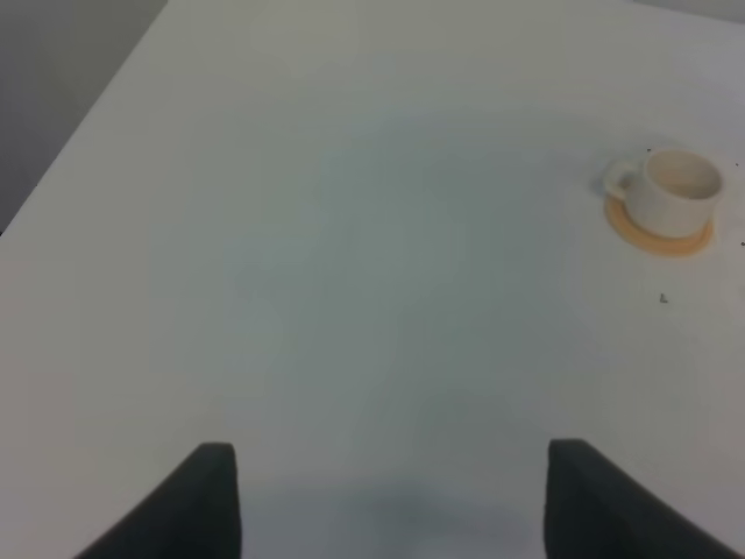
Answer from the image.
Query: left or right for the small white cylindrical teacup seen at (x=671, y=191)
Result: Right.
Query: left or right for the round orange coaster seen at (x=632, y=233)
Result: Right.
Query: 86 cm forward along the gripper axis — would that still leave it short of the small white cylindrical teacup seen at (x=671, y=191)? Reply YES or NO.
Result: NO.
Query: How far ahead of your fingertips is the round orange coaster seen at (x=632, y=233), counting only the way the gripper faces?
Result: 357 mm.
